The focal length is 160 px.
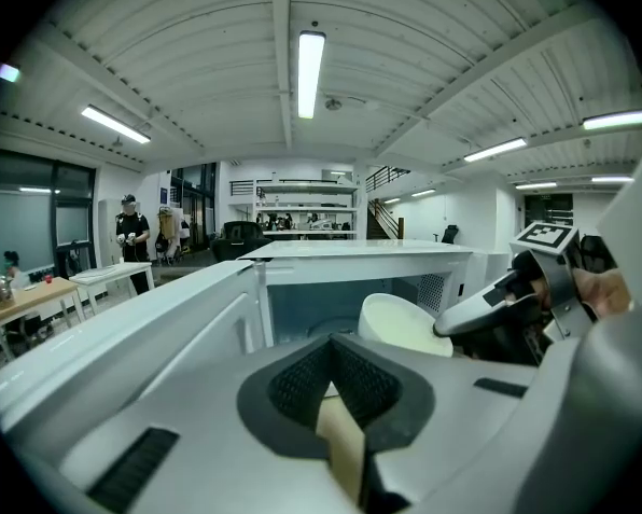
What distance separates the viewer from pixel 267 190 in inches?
115.70

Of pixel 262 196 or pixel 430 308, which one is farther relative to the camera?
pixel 262 196

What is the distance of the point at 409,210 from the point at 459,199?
182.3cm

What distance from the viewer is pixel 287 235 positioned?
327.7 cm

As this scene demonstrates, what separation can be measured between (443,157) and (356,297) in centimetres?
472.9

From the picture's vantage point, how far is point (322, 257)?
0.188 m

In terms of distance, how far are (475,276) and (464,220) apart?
571.0 cm

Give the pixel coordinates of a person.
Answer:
(128, 232)

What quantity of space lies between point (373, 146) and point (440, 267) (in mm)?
3958

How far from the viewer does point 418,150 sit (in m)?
2.980

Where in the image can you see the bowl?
(400, 322)

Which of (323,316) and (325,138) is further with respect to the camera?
(325,138)

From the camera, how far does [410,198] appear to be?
17.725 ft

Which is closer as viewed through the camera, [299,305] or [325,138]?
[299,305]

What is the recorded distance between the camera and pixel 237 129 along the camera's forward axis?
7.748ft

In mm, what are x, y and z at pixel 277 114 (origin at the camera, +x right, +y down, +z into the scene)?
(-727, -2285, 2088)

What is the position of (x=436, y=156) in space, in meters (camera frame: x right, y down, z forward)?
(2.834, -2.489, 3.094)

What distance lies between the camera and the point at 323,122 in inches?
92.26

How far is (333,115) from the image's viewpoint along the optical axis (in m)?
2.158
